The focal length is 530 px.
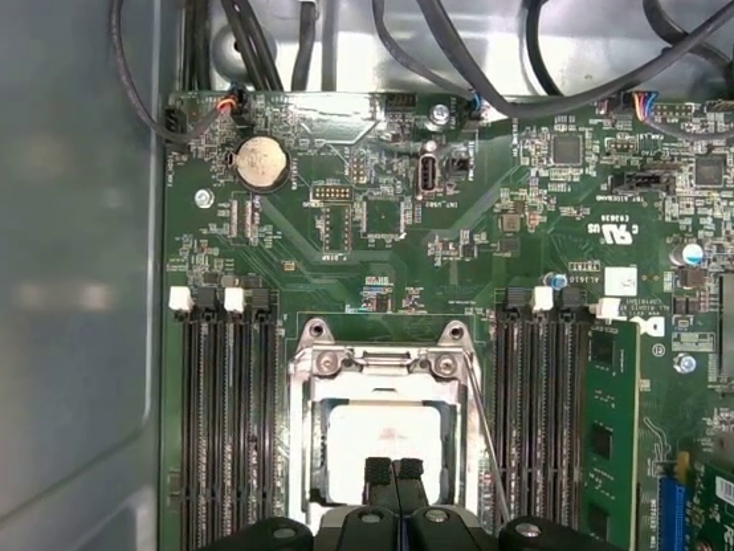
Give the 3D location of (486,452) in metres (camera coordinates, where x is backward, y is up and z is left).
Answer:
(-0.208, -0.070, -0.048)

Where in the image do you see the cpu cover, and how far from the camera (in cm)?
(375,363), 20.4 cm

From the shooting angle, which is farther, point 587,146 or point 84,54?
point 587,146

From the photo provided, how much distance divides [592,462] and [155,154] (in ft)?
0.675

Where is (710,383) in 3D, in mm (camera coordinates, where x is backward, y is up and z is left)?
(-210, -44, -139)

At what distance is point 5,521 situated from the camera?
0.409ft

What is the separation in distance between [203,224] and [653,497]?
212 mm

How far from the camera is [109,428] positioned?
6.86 inches

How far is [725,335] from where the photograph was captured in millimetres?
207

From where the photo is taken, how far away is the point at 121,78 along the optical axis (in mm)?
173

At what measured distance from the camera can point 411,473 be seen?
14.6 cm

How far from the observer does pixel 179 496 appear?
208mm

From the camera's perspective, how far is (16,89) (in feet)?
0.415

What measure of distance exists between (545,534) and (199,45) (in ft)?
0.728

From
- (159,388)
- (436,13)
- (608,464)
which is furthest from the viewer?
(159,388)

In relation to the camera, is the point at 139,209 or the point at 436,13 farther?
the point at 139,209

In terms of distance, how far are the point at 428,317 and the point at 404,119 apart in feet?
0.262

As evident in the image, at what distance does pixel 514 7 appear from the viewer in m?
0.225
